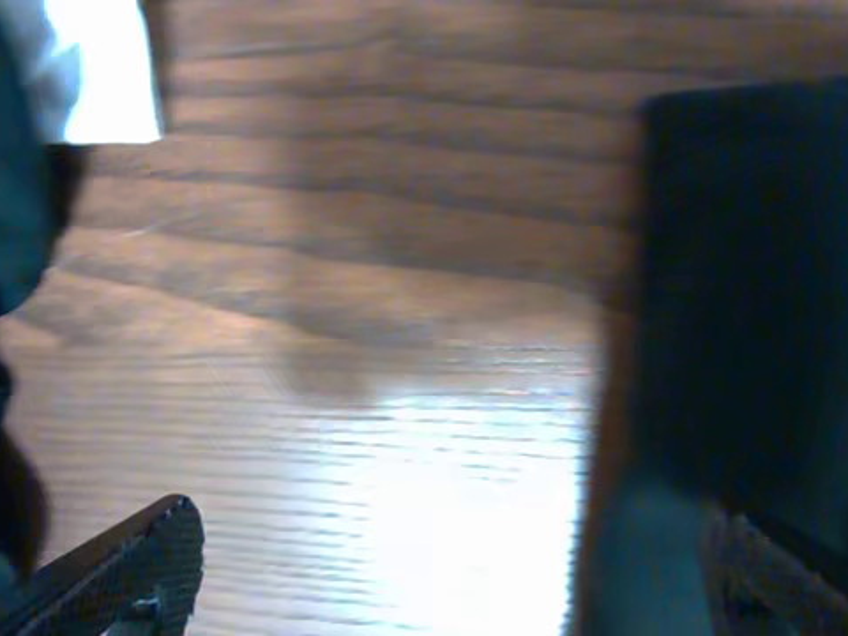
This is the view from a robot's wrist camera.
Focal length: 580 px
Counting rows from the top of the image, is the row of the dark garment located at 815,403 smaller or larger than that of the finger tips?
smaller
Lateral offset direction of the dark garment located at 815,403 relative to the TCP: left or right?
right
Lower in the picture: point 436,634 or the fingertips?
point 436,634
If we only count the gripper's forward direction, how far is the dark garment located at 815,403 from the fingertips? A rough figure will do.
4 cm
